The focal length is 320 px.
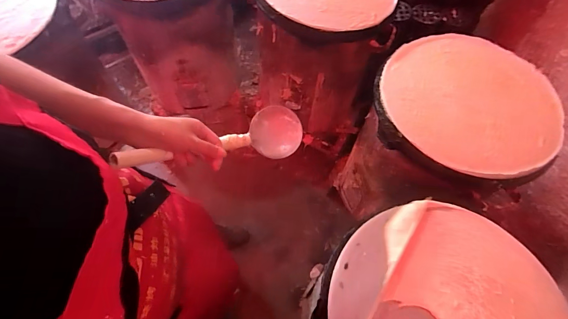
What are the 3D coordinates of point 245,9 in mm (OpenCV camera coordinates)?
(-220, -855, 1788)

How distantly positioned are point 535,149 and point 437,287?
1.220ft

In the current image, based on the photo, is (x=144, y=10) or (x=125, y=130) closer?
(x=125, y=130)

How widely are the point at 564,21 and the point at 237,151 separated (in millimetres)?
1308

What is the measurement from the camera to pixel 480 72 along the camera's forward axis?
0.712 m

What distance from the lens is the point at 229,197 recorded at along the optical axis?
1.462 m

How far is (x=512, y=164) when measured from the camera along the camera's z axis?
610 mm

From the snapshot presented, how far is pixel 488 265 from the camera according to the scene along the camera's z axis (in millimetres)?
525

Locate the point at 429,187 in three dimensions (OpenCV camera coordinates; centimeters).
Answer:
(32.1, 6.3, 69.6)

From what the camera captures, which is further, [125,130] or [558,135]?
[558,135]

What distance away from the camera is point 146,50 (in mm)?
966

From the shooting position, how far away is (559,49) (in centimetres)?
104.0

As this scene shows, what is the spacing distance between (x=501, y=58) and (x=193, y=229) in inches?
31.44

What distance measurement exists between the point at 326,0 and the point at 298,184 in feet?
2.871

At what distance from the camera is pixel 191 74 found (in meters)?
1.050

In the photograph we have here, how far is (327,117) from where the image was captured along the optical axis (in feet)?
3.653

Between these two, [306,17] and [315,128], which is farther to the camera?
[315,128]

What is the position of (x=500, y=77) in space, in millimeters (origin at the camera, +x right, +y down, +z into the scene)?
(489, -187, 713)

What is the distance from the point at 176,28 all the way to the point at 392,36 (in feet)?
1.996

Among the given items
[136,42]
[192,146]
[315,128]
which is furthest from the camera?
[315,128]

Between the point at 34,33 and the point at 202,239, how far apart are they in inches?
24.38

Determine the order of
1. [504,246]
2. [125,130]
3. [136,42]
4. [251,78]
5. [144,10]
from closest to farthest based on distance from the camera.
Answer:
[125,130], [504,246], [144,10], [136,42], [251,78]

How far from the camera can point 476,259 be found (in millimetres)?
529
